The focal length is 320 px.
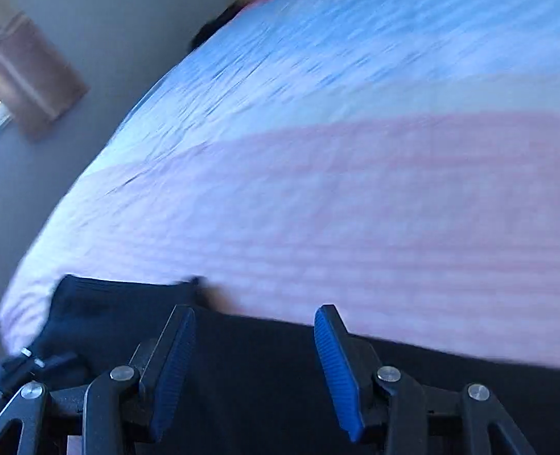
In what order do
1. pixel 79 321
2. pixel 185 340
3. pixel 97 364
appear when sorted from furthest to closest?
pixel 79 321
pixel 97 364
pixel 185 340

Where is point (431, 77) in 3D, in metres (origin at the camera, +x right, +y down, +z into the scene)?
(0.178, -0.170, 0.304)

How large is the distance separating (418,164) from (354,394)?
218mm

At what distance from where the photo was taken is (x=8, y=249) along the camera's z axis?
1.014 meters

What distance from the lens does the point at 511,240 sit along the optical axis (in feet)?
0.547

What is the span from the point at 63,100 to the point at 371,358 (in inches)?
61.02

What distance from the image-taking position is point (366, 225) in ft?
0.759

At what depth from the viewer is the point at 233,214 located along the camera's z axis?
30.8 centimetres

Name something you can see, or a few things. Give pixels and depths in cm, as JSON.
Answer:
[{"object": "pants", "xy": [300, 416], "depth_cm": 15.4}]

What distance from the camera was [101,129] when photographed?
1356mm

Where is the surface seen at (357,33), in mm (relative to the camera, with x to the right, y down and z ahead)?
(141, -331, 458)

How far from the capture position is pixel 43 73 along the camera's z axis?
1011 millimetres

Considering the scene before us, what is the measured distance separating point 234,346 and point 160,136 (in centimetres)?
46.0

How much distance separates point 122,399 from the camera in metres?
0.062

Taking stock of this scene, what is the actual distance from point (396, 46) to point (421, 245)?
13.21 inches

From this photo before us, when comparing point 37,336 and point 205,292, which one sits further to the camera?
point 37,336

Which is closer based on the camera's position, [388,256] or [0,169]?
[388,256]

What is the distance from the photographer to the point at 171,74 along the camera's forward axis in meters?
0.861
